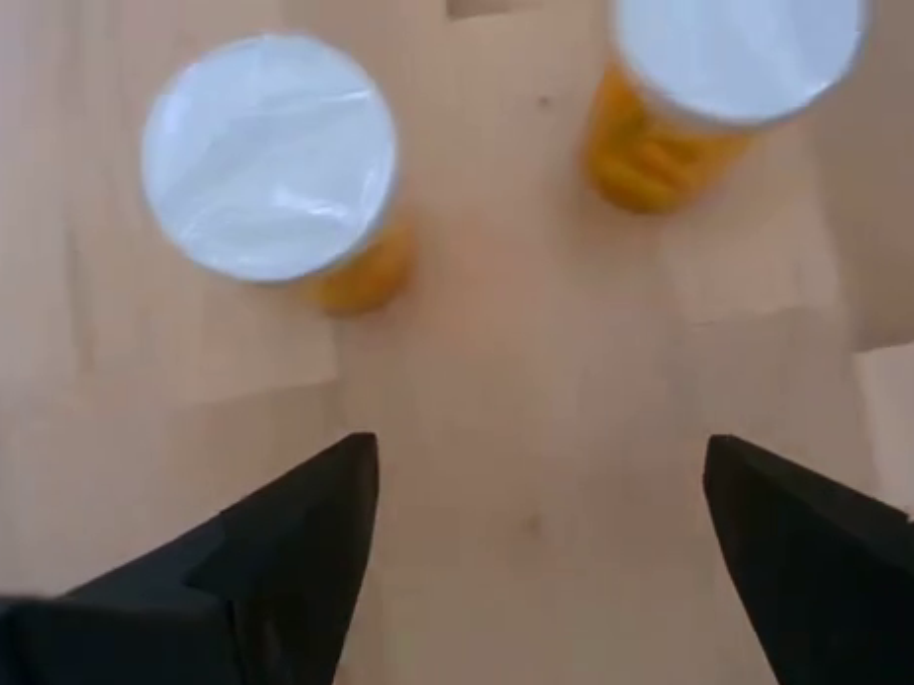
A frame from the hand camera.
Question: Project the centers of the white cap at (x=271, y=135) and the bottle at (x=727, y=62) onto the image's horizontal axis. Which end of the resulting interval, left or right, comes from the bottle at (x=727, y=62)?
Answer: Right.

Question: To widen the gap between the white cap at (x=271, y=135) and the bottle at (x=727, y=62) by moving only the bottle at (x=727, y=62), should it be shoved left or right in the image?
Answer: Right.

